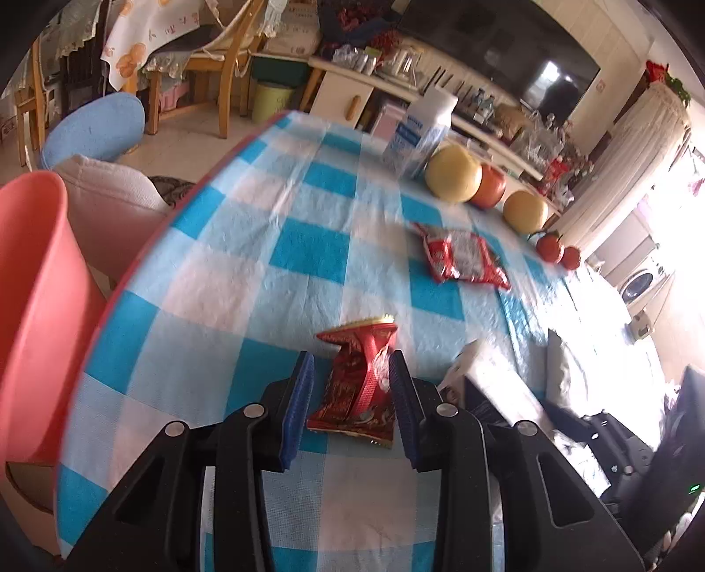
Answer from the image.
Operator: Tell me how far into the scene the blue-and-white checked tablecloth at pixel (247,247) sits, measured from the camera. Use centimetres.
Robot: 18.2 cm
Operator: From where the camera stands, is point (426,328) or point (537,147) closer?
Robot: point (426,328)
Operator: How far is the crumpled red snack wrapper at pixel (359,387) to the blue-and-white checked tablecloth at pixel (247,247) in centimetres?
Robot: 12.4 cm
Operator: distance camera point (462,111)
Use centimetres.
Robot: 116.1 cm
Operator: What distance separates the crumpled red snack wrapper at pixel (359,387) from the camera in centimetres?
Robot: 13.0 cm
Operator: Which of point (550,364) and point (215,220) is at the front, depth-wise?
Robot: point (215,220)
